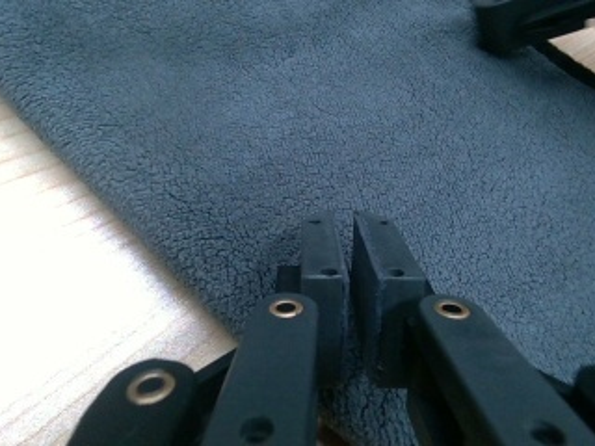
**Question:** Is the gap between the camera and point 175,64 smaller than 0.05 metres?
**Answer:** nope

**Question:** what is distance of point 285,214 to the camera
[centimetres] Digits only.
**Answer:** 10

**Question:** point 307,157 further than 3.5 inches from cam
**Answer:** yep

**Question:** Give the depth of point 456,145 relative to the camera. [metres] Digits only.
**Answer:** 0.14

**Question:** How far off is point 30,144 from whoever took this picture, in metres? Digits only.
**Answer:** 0.11

